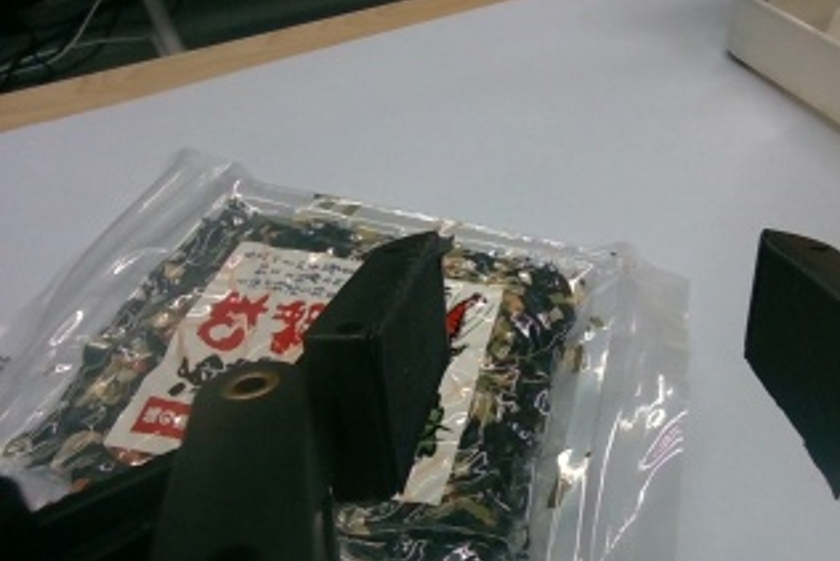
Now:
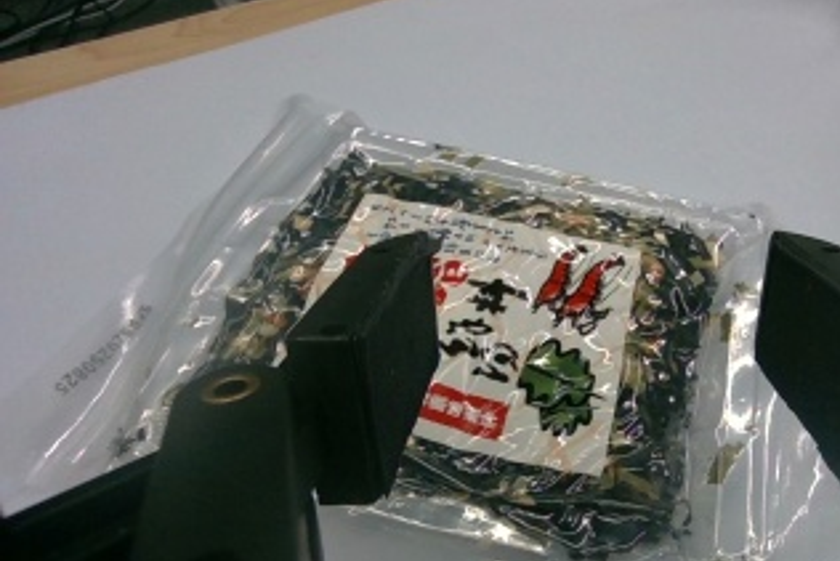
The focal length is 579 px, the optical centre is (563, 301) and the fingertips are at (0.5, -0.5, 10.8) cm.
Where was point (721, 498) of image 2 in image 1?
[557, 523]
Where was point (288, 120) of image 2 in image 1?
[173, 173]
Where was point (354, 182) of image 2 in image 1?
[232, 230]
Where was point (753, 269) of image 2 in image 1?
[609, 304]
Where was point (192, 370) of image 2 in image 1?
[41, 418]
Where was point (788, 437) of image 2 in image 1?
[626, 463]
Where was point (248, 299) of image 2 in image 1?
[109, 346]
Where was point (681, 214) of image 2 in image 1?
[547, 253]
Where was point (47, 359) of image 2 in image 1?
out of view
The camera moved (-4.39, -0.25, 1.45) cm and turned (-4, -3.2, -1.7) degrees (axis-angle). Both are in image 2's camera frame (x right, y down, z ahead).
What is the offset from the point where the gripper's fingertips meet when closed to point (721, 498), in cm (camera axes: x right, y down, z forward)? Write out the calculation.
Same point in image 1: (557, 523)
Lens distortion: small
Without the rotation = (557, 523) rotated by (4, 3.2, 1.7) degrees = (583, 478)
Shift in x = 583 - 721 = -138 px
Pixels from centre = 583 - 563 = 20 px
Depth = (focal length * move right - pixels from centre * move ahead) / shift = (579 * (-4.39) - 20 * 1.45) / (-138) = (-2541.81 - 29) / (-138) = -2570.81 / (-138) = 18.6 cm
Right of the camera = (x - centre x) * depth / focal length = (721 - 563) * 18.6 / 579 = 5.1 cm
Down from the camera = (y - centre y) * depth / focal length = (498 - 301) * 18.6 / 579 = 6.3 cm
Offset = (right, down, depth) - fingertips = (5.1, 6.3, 18.6) - (0.5, -0.5, 10.8) = (4.6, 6.8, 7.8) cm
Between the fingers? no
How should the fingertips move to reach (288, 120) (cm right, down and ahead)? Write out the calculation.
Same point in image 1: (173, 173)
Lens distortion: small
Without the rotation = (173, 173) rotated by (4, 3.2, 1.7) degrees = (216, 124)
Shift in x = 216 - 288 = -72 px
Pixels from centre = 216 - 563 = -347 px
Depth = (focal length * move right - pixels from centre * move ahead) / shift = (579 * (-4.39) - (-347) * 1.45) / (-72) = (-2541.81 - (-503.15)) / (-72) = -2038.66 / (-72) = 28.3 cm
Right of the camera: about -13.6 cm
Down from the camera: about -8.9 cm
Offset = (right, down, depth) - fingertips = (-13.6, -8.9, 28.3) - (0.5, -0.5, 10.8) = (-14.1, -8.4, 17.5) cm
Between the fingers? no
